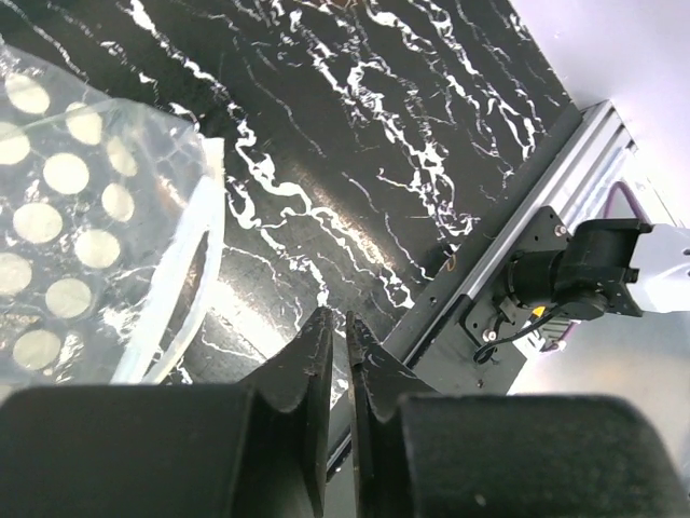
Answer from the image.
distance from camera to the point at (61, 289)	30.8 cm
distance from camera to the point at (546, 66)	54.6 cm
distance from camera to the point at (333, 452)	39.5 cm
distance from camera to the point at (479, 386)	46.4 cm
